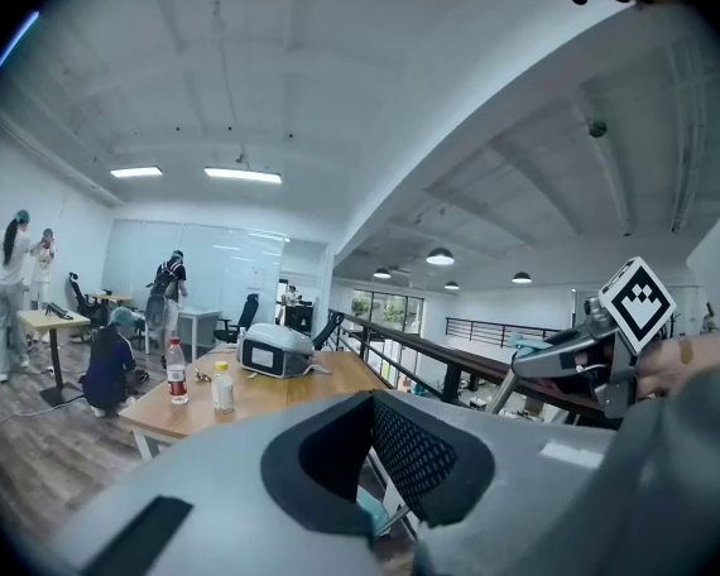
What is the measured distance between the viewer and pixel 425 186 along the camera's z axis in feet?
4.546

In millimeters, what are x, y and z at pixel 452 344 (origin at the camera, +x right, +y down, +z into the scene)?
(3818, 2323, 7163)

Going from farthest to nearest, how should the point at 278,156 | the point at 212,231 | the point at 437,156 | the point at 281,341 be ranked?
the point at 212,231
the point at 278,156
the point at 437,156
the point at 281,341

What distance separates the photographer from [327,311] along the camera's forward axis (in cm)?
400.4

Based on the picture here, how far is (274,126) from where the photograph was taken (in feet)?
7.827

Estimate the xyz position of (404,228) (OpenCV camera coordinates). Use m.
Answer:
(1.168, -1.592, 4.829)

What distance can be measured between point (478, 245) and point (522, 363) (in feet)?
19.546

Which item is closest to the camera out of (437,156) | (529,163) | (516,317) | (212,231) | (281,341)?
(281,341)

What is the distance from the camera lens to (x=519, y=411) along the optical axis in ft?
13.039

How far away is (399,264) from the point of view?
21.786 feet

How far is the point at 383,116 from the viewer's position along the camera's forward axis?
1996 mm

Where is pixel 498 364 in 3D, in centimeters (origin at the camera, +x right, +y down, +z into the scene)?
(49.6, 27.5, 56.1)

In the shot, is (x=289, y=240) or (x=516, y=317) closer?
(x=289, y=240)

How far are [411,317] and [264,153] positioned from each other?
695.7cm

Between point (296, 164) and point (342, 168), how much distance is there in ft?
2.919

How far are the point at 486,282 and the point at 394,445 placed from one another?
272.06 inches

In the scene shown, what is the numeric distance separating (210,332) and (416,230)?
204.75 inches

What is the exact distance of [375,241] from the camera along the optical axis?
608.7cm

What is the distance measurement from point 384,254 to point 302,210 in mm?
3569

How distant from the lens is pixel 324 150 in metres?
2.865

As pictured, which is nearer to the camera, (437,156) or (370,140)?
(437,156)

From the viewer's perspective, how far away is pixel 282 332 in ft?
2.922

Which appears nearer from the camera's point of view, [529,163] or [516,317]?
[529,163]
